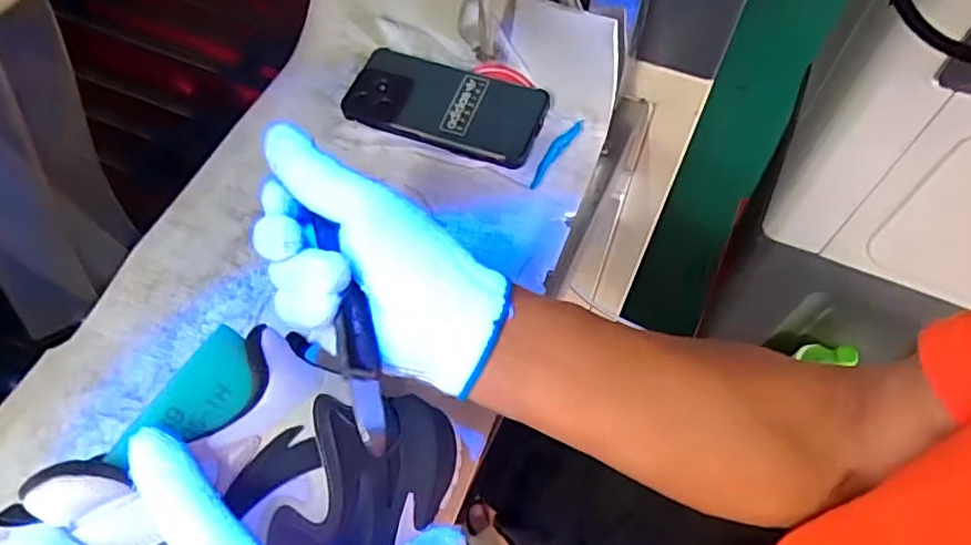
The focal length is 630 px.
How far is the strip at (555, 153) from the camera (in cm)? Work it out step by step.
Edges: (582, 119), (529, 188)
Physical size across the view ≈ 7.1 cm
Size in the image = √((582 - 529)² + (188 - 119)²) = 87 px
Distance = focal length × physical size / size in the image = 630 × 7.1 / 87 = 51.4 cm
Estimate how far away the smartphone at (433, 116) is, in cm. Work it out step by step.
Edges: (353, 81), (540, 131)
Physical size across the view ≈ 16.4 cm
Size in the image = √((540 - 353)² + (131 - 81)²) = 194 px
Distance = focal length × physical size / size in the image = 630 × 16.4 / 194 = 53.3 cm
